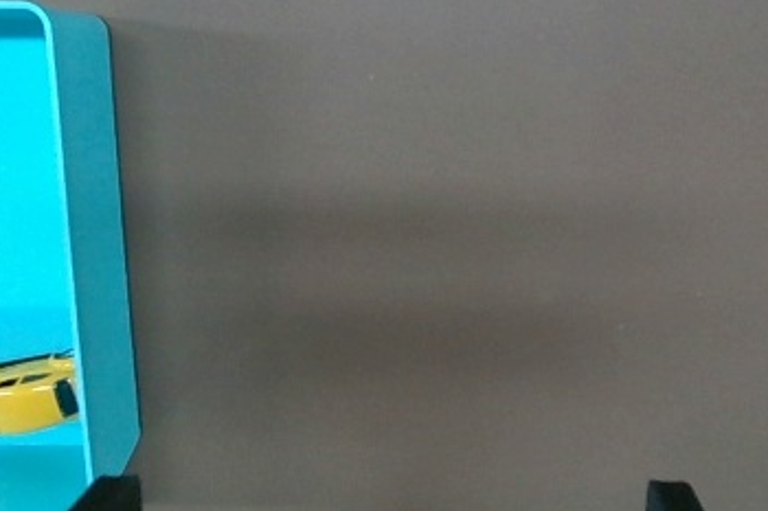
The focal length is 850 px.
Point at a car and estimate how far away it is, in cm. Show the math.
Pixel: (18, 395)
Edge pixels: (9, 360), (22, 433)
Apparent size = √((22 − 9)² + (433 − 360)²) = 74 px
Real size ≈ 4.9 cm
Depth = focal length × real size ÷ apparent size = 850 × 4.9 ÷ 74 = 56.3 cm
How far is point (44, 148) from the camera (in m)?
0.551
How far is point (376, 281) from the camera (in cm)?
58.1
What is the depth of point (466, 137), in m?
0.558
